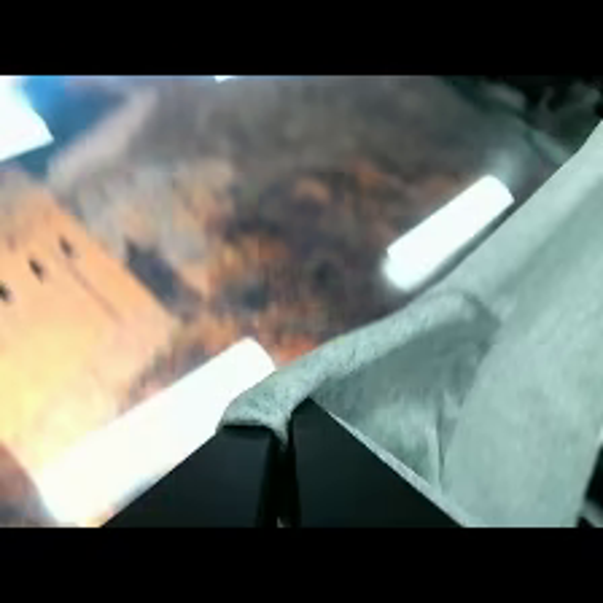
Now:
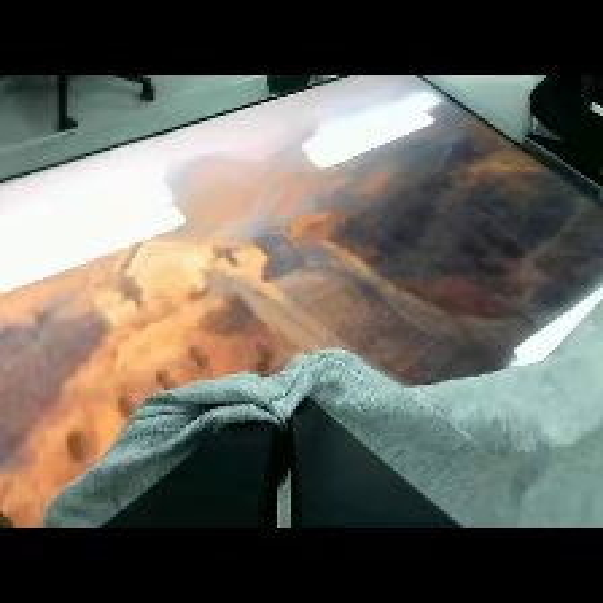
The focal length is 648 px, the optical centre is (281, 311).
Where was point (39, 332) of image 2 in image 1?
out of view
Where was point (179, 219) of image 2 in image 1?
[44, 129]
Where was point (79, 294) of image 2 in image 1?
out of view
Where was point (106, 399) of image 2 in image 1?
out of view
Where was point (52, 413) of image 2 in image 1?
out of view
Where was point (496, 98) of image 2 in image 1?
out of view
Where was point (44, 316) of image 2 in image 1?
out of view
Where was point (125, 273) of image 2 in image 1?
out of view
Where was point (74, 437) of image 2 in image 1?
out of view
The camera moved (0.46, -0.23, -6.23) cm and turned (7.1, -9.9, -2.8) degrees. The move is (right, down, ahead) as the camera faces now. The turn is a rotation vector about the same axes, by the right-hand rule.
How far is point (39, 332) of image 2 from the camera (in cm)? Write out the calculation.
Match in image 1: out of view, so can't triangulate
Depth ≈ 83.0 cm
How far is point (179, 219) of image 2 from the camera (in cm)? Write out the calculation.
Match in image 1: (44, 129)
Lens distortion: small
Corrected for the turn = (44, 129) rotated by (-7.1, 9.9, 2.8) degrees = (176, 211)
Parallax in y = 211 - 219 = -8 px, too small to triangulate
Depth ≈ 98.6 cm
